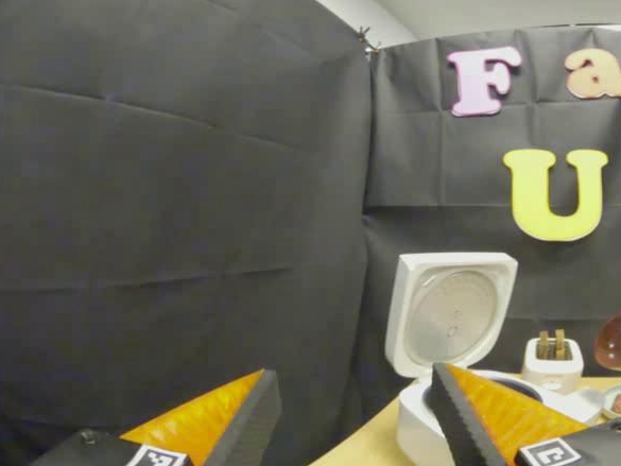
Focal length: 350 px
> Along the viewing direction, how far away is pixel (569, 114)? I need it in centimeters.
84.8 centimeters
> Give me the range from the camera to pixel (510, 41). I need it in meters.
0.998 meters
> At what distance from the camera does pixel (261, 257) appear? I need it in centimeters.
95.4 centimeters
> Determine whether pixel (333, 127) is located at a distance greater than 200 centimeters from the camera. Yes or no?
No
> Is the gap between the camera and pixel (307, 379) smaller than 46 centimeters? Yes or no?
No
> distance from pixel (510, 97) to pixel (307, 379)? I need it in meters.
1.376 meters
